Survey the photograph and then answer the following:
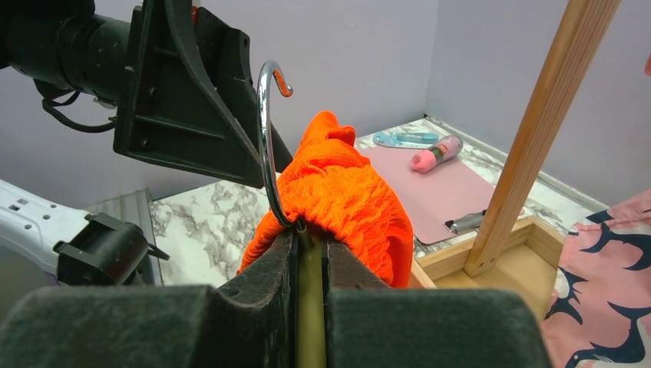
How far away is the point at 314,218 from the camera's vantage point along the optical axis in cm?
12.3

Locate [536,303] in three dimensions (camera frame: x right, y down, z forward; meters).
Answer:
(0.281, 0.158, 0.444)

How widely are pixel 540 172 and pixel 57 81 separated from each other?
2.610ft

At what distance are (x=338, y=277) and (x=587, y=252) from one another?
511 millimetres

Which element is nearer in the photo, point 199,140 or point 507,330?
point 507,330

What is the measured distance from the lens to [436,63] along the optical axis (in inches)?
33.74

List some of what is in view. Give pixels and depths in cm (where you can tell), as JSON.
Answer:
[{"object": "pale-yellow hanger", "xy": [309, 307]}, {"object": "gathered waistband", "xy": [349, 199], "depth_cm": 13.4}]

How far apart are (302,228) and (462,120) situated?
2.693ft

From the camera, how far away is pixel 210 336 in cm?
3.4

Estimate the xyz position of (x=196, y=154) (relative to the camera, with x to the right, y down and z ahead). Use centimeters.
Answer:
(-7.9, -1.9, 19.9)

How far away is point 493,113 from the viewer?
29.80 inches

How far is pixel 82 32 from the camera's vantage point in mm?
206

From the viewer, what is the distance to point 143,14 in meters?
0.179

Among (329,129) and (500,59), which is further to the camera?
(500,59)

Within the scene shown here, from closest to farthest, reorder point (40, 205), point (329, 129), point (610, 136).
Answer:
point (329, 129)
point (40, 205)
point (610, 136)

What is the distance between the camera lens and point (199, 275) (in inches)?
19.91

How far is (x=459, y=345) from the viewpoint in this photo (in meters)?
0.030

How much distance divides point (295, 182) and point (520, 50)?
70.2 cm
